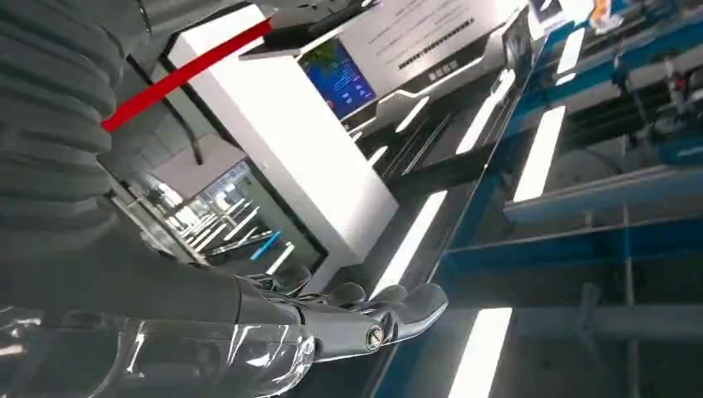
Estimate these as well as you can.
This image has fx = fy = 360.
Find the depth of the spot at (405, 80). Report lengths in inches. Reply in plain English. The range from the camera to the spot at (405, 80) is 278.5 in.
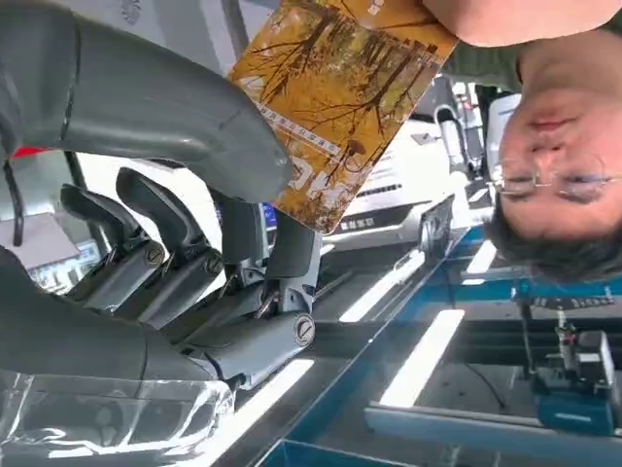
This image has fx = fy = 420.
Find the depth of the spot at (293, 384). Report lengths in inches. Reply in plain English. The range from the camera to the spot at (293, 384) is 127.2 in.
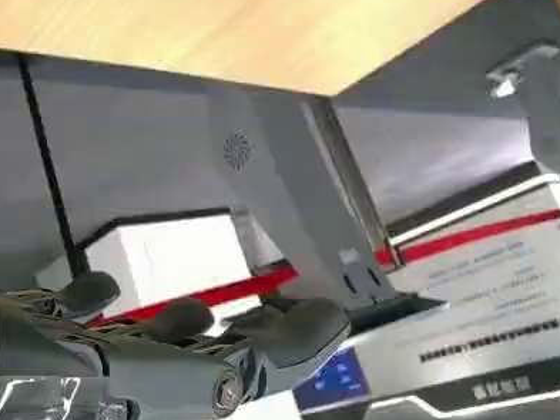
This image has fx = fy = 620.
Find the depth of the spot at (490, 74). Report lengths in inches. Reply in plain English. The range from the camera to the spot at (490, 74) is 138.2 in.
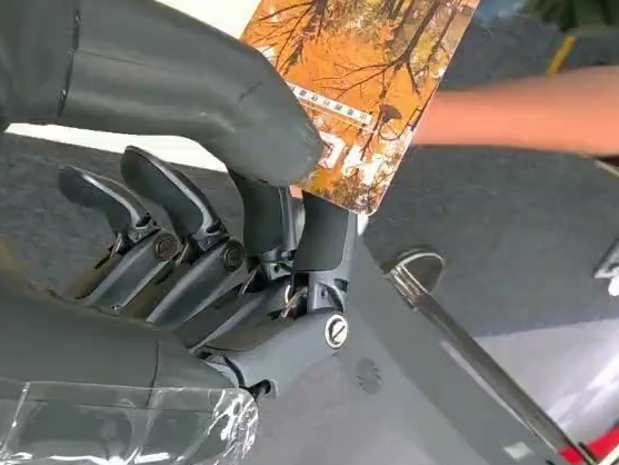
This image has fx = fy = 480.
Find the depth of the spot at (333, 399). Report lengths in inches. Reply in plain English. The range from the camera to the spot at (333, 399) is 90.9 in.
